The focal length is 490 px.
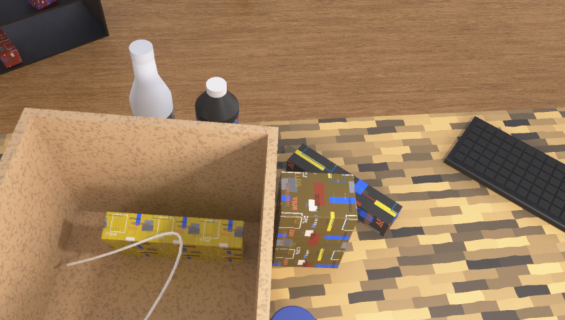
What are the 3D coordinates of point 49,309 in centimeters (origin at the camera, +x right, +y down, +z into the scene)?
(-31.1, 20.0, 66.0)

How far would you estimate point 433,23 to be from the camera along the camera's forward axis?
8.158 feet

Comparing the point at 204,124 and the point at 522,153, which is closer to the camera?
the point at 204,124

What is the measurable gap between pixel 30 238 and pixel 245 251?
0.942ft

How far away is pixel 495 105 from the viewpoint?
7.139 ft

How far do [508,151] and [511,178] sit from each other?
2.36 inches

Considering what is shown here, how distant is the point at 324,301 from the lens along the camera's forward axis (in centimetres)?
70.0

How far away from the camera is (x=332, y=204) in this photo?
2.040 feet

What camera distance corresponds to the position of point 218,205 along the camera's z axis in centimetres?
72.3

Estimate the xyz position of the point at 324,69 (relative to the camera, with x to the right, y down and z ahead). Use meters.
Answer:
(0.187, -0.406, 2.224)

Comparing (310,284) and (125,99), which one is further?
(125,99)

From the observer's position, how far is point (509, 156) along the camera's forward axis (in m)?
0.865

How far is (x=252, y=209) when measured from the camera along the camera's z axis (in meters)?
0.731

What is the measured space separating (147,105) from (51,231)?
0.210 meters

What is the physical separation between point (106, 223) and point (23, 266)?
0.104 metres

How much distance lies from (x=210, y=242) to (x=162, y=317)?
0.431 feet

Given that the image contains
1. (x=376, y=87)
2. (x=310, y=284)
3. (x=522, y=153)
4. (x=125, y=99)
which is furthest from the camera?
(x=376, y=87)

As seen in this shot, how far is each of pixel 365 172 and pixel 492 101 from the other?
1.586 metres

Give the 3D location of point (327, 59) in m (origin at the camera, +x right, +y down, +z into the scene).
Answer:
(0.206, -0.459, 2.265)

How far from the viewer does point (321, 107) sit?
2088 millimetres

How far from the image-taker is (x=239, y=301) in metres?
0.687

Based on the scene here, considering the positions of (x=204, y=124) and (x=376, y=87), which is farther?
(x=376, y=87)

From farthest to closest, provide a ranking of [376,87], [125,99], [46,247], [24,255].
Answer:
[376,87] > [125,99] > [46,247] > [24,255]
